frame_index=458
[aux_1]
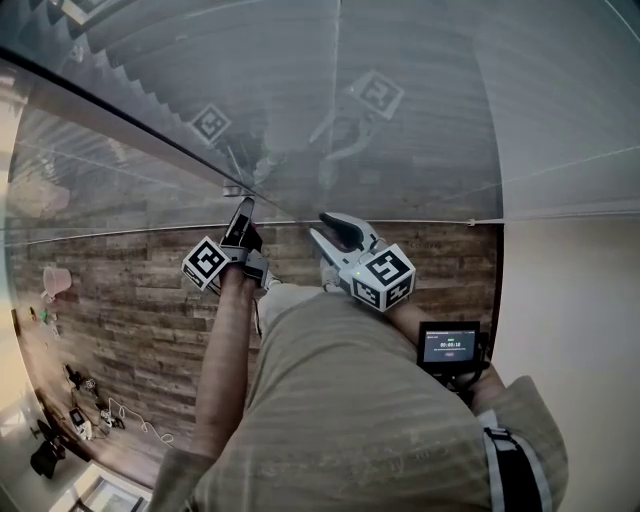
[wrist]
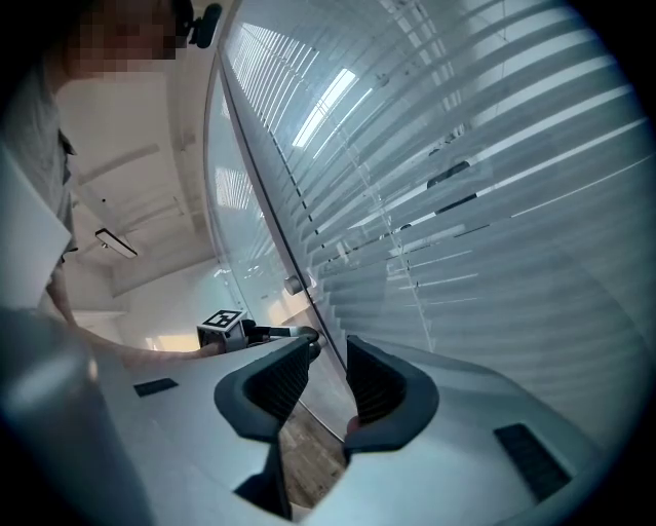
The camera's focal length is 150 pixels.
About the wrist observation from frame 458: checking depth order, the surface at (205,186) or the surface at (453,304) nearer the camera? Closer: the surface at (453,304)
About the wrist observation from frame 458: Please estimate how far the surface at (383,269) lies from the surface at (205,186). About 1951 mm, straight-line.
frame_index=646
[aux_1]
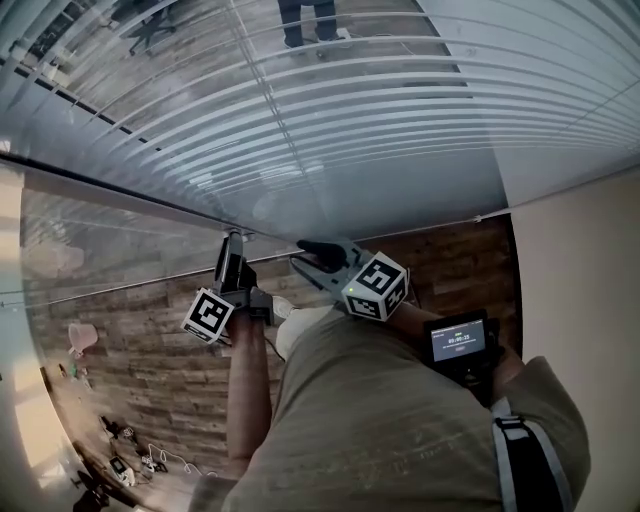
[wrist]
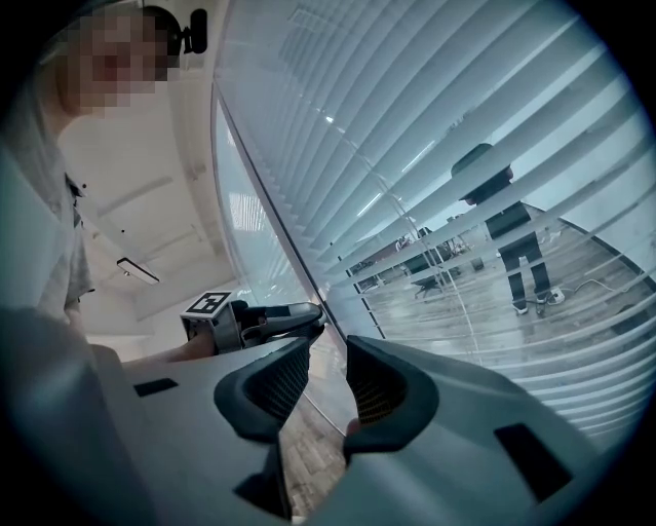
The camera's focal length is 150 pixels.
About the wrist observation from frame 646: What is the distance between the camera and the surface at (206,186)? Around 1109 mm.
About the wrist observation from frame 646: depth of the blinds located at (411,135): Depth: 92 mm.
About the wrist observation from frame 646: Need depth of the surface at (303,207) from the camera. The depth is 234 mm.
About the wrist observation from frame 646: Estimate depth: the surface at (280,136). I'd estimate 212 mm.
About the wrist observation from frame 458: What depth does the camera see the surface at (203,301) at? It's roughly 2833 mm from the lens.
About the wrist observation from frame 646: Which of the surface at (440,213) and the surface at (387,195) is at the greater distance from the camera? Farther: the surface at (387,195)
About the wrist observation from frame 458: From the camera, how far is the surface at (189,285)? 2698 mm from the camera.
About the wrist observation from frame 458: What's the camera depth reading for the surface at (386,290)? The depth is 166 mm.
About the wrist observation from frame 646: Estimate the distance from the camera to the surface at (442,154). Somewhere near 82 mm.
